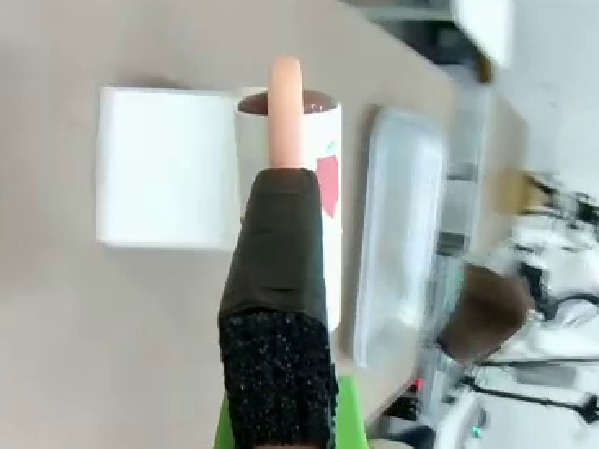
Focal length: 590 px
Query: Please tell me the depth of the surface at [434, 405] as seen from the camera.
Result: 2165 mm
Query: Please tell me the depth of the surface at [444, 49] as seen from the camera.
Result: 3674 mm
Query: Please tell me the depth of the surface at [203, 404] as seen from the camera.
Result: 510 mm
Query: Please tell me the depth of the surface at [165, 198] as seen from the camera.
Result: 378 mm
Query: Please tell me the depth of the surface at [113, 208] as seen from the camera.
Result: 374 mm
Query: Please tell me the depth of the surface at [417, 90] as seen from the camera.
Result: 908 mm
